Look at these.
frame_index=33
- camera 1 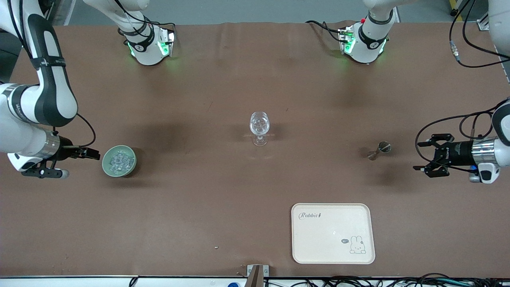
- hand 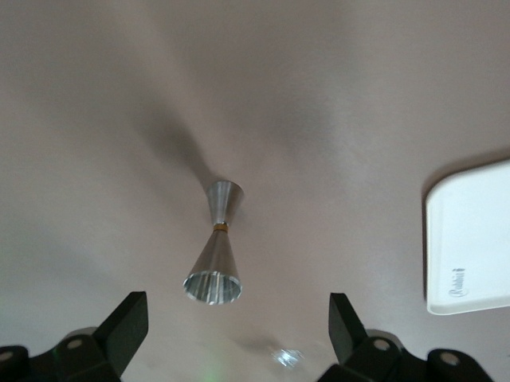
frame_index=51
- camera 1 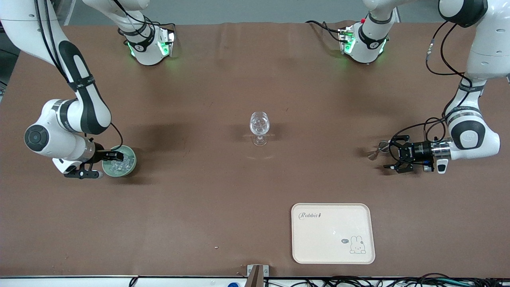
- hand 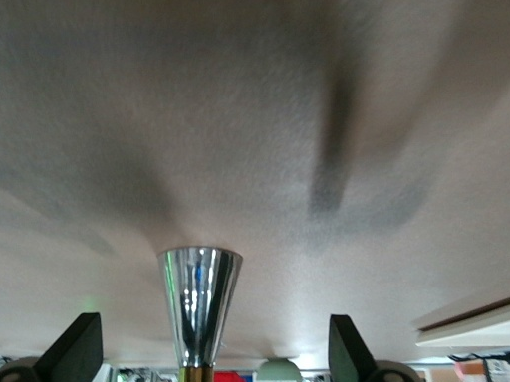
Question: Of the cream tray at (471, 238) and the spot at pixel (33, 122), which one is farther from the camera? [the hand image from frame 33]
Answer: cream tray at (471, 238)

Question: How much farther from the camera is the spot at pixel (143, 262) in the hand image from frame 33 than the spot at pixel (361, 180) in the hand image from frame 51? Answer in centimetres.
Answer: 30.7

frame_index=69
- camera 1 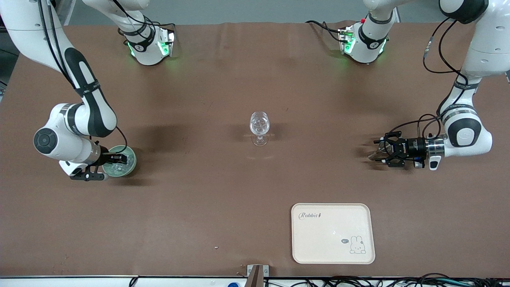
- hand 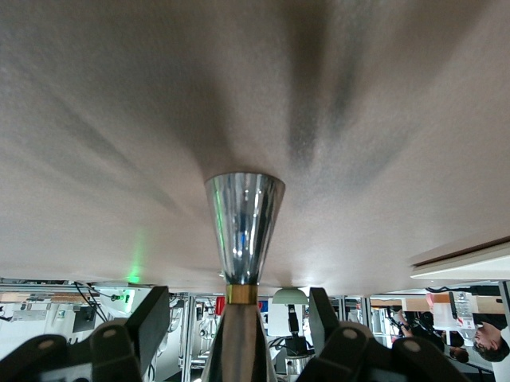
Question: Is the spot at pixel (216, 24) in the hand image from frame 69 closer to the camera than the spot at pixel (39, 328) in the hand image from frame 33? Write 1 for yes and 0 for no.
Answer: 1

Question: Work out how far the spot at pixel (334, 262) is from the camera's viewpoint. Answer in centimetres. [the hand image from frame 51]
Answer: 19.3

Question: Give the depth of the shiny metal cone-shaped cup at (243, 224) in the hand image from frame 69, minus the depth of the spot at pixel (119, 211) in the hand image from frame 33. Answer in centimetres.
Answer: -21.5

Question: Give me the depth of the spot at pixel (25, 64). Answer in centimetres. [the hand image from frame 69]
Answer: 7.8

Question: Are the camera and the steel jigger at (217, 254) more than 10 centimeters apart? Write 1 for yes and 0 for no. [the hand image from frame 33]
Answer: 1

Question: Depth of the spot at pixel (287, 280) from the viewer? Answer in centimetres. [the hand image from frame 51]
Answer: 22.4

